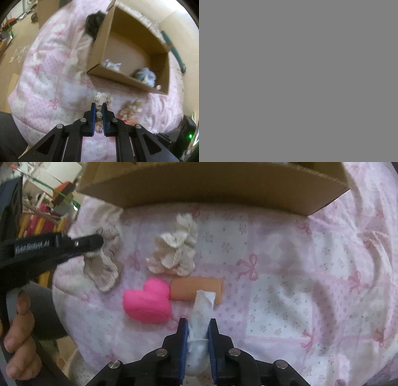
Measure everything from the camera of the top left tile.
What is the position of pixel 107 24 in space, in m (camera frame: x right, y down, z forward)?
(0.017, -0.116, 0.114)

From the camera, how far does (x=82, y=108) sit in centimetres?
15.2

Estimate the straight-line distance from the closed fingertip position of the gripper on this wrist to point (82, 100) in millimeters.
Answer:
42

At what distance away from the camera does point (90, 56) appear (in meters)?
0.20

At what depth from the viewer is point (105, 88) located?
185 millimetres

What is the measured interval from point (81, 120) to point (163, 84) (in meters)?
0.31

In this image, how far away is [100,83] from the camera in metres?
0.18

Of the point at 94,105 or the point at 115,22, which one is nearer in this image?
the point at 94,105

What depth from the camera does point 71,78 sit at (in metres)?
0.16

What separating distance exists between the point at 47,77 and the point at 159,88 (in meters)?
0.37

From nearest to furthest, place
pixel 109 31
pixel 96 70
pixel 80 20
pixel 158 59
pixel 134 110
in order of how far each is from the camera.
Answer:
pixel 109 31
pixel 96 70
pixel 134 110
pixel 80 20
pixel 158 59

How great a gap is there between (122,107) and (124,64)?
0.13 meters

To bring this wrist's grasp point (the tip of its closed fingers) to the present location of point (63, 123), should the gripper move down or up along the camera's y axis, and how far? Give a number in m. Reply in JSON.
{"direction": "down", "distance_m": 0.041}

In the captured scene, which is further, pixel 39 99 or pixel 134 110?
pixel 134 110

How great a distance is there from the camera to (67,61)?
0.16 meters

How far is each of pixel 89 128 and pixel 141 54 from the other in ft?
1.06

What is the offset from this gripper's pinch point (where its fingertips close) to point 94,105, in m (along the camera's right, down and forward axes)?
(-0.006, -0.004, -0.019)

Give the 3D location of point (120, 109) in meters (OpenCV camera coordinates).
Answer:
(0.058, 0.064, 0.187)

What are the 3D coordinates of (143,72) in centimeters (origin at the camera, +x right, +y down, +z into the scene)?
(15.5, -4.1, 22.6)

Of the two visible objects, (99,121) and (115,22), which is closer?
(99,121)

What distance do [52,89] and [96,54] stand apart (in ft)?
0.37

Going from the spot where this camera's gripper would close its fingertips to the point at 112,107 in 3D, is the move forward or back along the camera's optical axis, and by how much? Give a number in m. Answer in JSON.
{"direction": "forward", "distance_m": 0.048}

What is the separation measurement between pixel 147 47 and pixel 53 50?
333mm

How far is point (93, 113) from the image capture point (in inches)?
3.66

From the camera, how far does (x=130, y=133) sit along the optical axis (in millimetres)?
63

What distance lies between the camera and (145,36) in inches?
7.36

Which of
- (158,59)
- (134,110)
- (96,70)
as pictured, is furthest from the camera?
(158,59)
